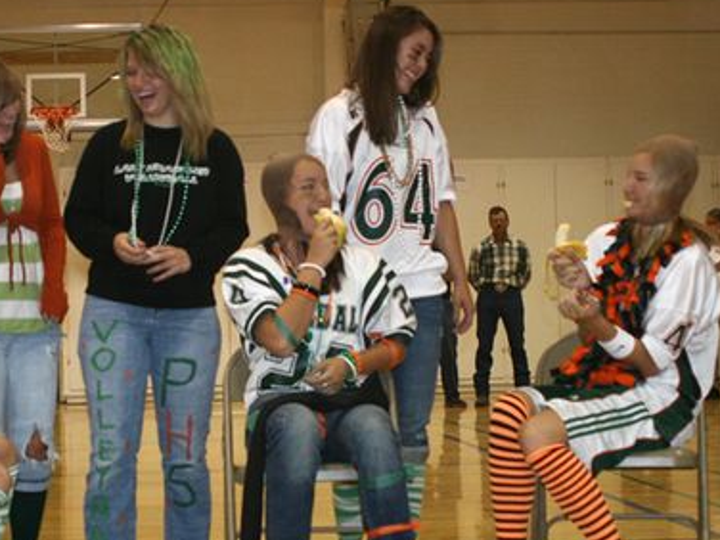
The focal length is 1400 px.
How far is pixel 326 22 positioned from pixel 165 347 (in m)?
9.98

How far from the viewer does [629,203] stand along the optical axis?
3.60m

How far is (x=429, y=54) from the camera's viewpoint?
3897mm

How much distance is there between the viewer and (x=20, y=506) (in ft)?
12.6

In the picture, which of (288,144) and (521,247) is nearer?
(521,247)

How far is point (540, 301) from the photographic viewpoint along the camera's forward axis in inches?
530

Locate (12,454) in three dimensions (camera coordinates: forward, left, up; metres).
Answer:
(3.41, 0.85, -0.45)

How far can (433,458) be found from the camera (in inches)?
293

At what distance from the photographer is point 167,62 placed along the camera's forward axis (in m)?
3.71

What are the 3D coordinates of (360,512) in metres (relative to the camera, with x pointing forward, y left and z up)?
(3.55, 0.00, -0.62)

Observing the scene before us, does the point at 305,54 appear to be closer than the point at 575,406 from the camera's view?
No

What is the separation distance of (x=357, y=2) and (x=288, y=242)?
1050 cm

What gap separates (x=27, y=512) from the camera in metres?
3.84

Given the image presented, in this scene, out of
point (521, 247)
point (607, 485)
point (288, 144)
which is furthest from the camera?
point (288, 144)

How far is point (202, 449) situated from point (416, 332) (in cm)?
67

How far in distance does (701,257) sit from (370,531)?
109 centimetres

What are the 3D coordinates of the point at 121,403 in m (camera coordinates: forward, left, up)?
(3.69, 0.63, -0.35)

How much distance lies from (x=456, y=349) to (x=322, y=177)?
30.4 feet

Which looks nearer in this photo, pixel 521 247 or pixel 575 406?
pixel 575 406

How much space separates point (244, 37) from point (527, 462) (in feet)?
35.0

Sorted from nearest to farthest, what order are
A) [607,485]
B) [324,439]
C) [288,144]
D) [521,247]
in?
[324,439] < [607,485] < [521,247] < [288,144]

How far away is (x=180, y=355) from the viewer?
3.74 meters

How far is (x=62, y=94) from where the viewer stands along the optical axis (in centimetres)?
1246
